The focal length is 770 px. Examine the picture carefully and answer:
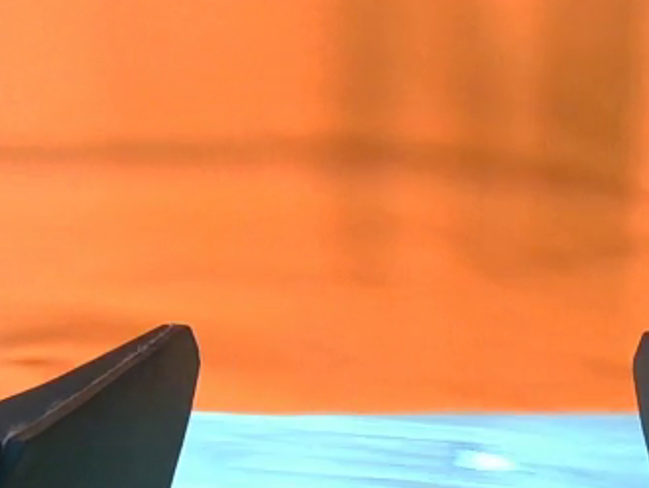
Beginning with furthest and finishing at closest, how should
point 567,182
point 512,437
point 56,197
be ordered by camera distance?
1. point 56,197
2. point 512,437
3. point 567,182

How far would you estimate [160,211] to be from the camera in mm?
262

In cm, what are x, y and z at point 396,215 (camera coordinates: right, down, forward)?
(2.2, -0.9, 23.3)

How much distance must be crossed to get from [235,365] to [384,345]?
0.06 metres

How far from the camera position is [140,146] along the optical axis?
0.26 meters

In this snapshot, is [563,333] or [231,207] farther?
[231,207]

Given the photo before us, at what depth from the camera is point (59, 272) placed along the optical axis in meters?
0.28

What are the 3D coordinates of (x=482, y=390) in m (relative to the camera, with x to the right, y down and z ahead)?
(0.051, 0.047, 0.242)

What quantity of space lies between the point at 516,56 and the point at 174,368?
12.5 cm

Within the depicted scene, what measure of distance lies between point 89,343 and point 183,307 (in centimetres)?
4.4

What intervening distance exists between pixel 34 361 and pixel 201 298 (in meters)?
0.08

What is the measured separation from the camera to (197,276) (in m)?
0.27

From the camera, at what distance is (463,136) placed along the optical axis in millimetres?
218

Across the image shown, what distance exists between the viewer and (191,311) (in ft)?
0.89

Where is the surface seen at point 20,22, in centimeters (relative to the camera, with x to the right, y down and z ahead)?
(-9.5, -7.0, 25.7)

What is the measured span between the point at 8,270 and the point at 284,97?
0.13 m

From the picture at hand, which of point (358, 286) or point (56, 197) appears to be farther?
point (56, 197)

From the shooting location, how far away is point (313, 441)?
27.1 centimetres

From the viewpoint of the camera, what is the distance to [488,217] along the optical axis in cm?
22.3

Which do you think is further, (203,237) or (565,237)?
(203,237)

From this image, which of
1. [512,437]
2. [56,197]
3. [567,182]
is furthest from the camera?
[56,197]

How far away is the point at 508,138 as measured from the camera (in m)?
0.21

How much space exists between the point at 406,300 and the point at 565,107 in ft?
0.25
